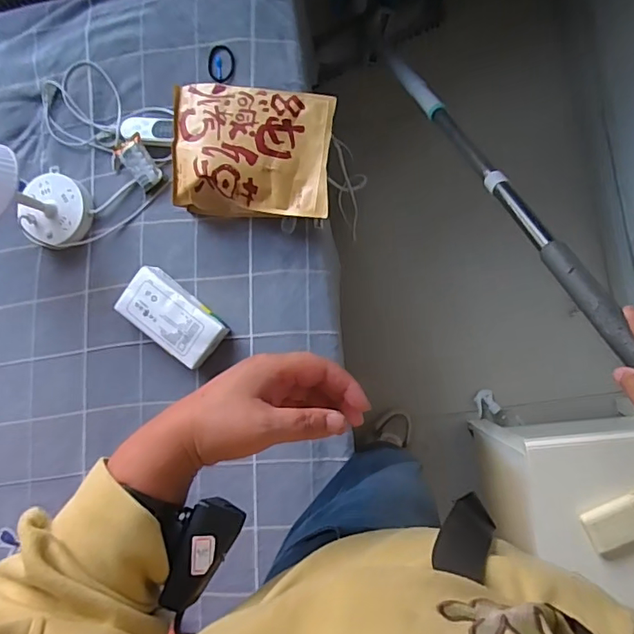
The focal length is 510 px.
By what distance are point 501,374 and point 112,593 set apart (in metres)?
1.116

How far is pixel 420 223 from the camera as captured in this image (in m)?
1.399

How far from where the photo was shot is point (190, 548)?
1.102ft

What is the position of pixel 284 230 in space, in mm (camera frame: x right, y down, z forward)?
(-56, -149, 887)

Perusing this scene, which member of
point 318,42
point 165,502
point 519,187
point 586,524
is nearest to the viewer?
point 165,502

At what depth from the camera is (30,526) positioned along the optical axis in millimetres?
312

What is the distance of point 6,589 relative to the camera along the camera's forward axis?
1.011 ft

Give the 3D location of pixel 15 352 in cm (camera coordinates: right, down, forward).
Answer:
(-55.5, 6.5, 94.3)

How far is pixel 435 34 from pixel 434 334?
844 mm

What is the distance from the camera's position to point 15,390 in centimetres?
93.0

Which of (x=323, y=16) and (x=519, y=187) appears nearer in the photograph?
(x=323, y=16)

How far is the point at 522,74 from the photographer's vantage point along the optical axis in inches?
56.96

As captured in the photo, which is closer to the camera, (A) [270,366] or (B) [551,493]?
(A) [270,366]

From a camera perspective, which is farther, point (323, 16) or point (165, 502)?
point (323, 16)

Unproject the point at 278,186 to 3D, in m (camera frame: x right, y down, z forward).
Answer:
(-0.062, -0.212, 0.831)

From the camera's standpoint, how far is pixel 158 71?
3.063ft

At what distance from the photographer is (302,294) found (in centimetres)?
87.5

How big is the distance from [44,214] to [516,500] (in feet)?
3.210

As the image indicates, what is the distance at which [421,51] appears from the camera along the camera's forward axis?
1425 mm

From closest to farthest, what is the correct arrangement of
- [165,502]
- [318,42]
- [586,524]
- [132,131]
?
[165,502]
[586,524]
[132,131]
[318,42]

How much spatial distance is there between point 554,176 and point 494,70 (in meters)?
0.350

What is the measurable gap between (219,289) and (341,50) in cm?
79.6

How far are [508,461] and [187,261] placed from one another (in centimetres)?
67.6
